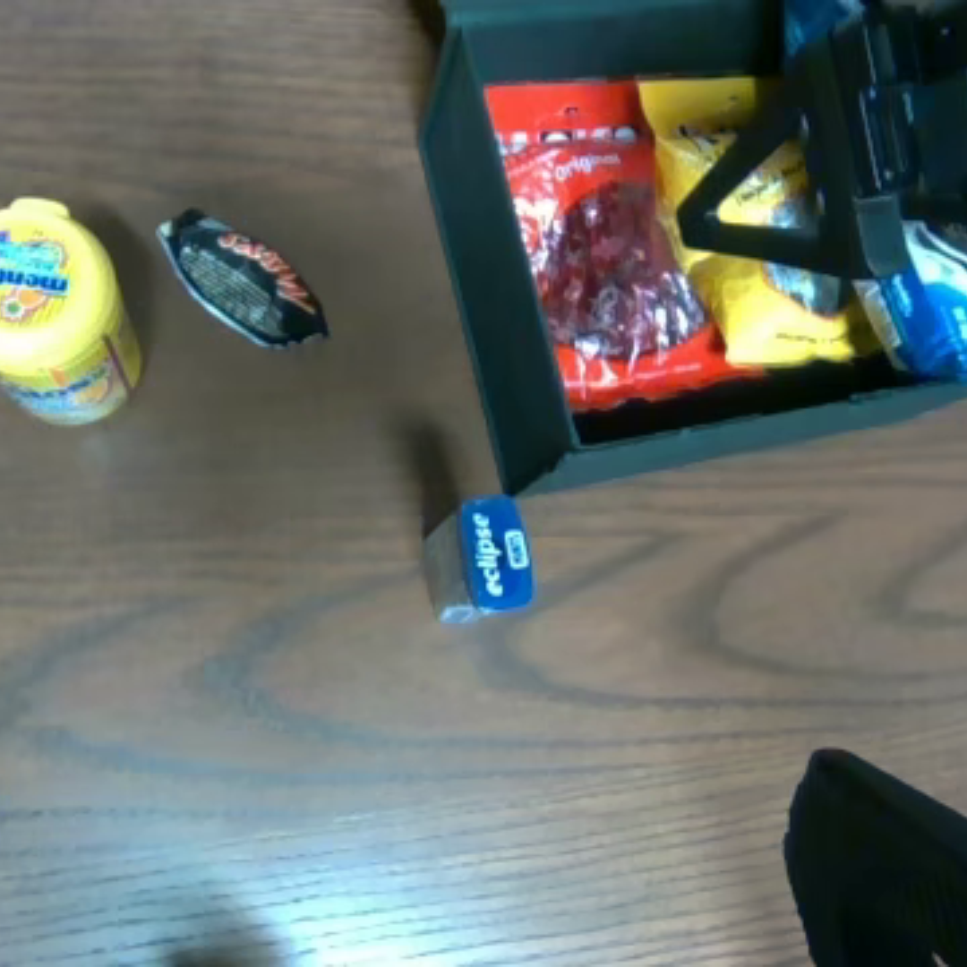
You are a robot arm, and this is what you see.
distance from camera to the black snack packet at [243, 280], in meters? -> 0.375 m.
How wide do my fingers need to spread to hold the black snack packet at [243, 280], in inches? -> 1.5 in.
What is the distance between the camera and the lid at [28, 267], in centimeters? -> 28.3 cm.
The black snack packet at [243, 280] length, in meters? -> 0.077 m.
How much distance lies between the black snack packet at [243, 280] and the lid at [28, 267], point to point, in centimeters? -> 10.9 cm.
